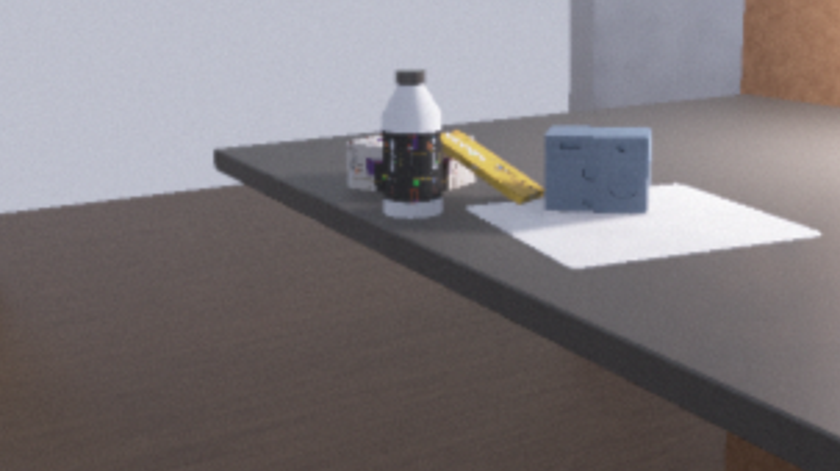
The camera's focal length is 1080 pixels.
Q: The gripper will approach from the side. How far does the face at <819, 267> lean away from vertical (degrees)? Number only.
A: 90
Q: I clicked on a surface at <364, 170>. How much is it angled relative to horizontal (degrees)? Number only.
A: 90
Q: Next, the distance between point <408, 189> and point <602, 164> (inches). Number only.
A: 7
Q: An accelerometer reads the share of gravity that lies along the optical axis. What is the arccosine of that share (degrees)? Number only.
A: 75
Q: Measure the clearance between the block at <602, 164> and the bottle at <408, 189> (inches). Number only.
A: 4
